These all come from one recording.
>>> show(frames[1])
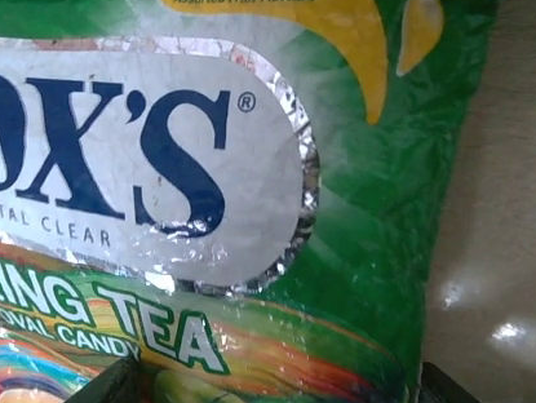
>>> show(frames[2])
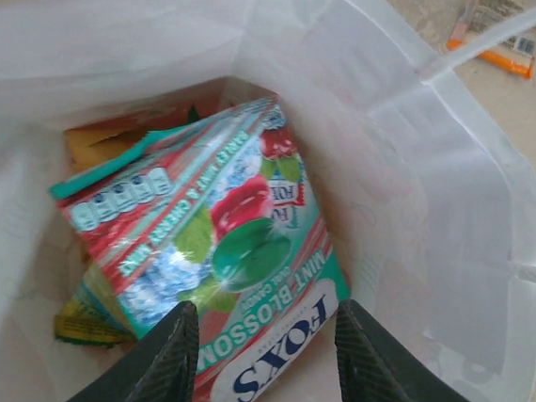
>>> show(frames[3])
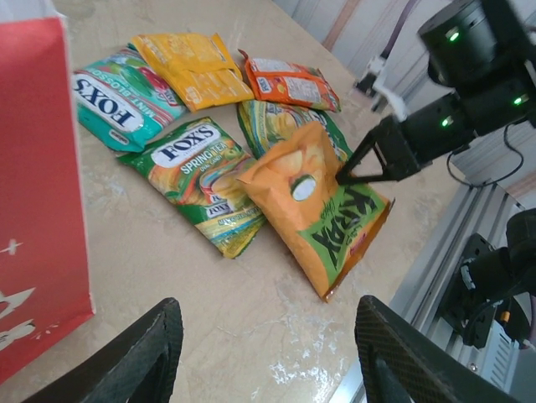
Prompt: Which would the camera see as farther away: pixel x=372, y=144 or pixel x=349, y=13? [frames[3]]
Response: Pixel x=349, y=13

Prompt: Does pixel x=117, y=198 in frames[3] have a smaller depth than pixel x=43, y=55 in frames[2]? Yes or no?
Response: No

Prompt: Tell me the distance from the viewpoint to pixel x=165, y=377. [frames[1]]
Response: About 8.7cm

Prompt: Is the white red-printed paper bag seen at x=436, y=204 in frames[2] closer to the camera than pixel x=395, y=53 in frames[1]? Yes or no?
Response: No

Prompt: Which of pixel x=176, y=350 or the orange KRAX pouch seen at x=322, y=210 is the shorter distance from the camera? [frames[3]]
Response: Pixel x=176, y=350

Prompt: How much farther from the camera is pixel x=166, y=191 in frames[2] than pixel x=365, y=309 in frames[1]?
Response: 9.7cm

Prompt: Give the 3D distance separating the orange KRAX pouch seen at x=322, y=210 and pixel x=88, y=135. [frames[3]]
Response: About 28.3cm

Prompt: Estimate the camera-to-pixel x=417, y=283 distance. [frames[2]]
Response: About 16.6cm

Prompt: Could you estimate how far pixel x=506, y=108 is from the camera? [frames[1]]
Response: About 7.2cm

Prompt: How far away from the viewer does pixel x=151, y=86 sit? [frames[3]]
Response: About 41.4cm

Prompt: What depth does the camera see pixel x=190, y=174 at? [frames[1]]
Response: About 6.8cm

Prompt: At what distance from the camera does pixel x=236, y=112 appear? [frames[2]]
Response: About 19.9cm

